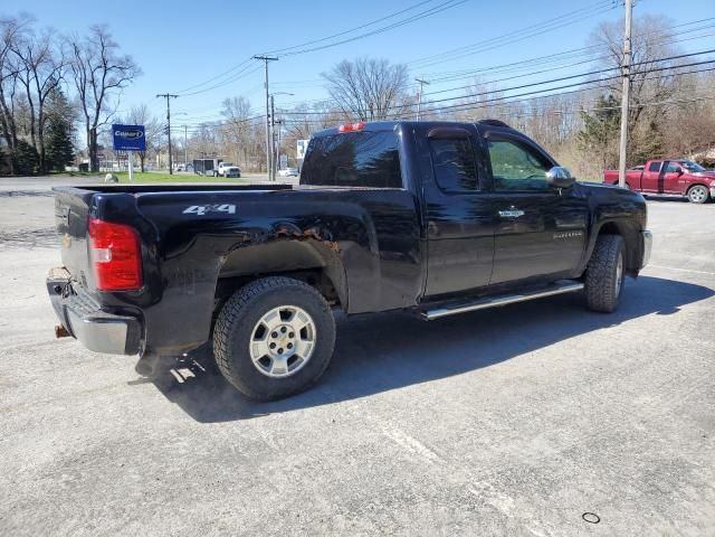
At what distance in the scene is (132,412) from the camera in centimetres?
368

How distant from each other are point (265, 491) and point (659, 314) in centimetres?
503

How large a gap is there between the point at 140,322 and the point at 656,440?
10.0 feet

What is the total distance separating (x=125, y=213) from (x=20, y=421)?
1.52 metres

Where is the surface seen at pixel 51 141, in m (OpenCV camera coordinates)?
(-41.19, -17.09, 77.56)

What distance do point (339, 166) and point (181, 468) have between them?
10.2 feet

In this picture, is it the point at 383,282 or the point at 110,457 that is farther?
the point at 383,282

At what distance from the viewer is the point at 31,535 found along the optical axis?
2.46 meters

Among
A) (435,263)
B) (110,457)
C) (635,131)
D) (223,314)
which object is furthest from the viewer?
(635,131)

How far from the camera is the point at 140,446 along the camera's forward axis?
10.6 ft

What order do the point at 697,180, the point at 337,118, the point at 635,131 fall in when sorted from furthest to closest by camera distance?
the point at 337,118 → the point at 635,131 → the point at 697,180

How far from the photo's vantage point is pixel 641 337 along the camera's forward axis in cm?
535

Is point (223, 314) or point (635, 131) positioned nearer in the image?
point (223, 314)

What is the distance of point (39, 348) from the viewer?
489 centimetres

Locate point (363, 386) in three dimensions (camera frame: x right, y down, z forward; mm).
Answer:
(44, 845, 4125)

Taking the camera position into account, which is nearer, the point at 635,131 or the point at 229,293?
the point at 229,293

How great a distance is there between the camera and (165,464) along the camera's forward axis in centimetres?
304

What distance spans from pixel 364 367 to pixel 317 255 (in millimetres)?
1051

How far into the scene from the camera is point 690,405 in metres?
3.81

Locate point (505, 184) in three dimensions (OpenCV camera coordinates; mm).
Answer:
(1293, -737, 5027)

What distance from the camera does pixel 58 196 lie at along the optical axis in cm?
418

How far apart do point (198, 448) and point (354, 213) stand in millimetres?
1813

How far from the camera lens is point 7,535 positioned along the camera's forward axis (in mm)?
2455
